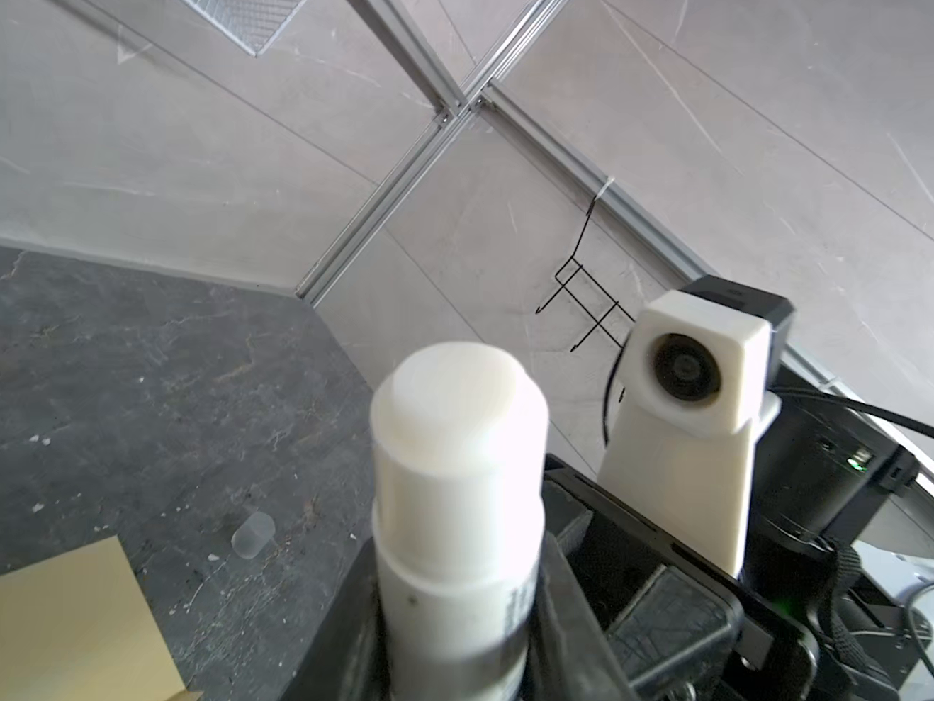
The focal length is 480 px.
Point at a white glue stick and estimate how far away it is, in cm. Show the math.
Pixel: (434, 598)
Edge pixels: (375, 543), (539, 543)
Apparent size = 539 − 375 = 164 px
Physical size ≈ 2.2 cm
Distance = focal length × physical size ÷ apparent size = 480 × 2.2 ÷ 164 = 6.4 cm
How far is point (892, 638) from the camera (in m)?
0.218
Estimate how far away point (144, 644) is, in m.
0.304
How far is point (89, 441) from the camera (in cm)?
37.2
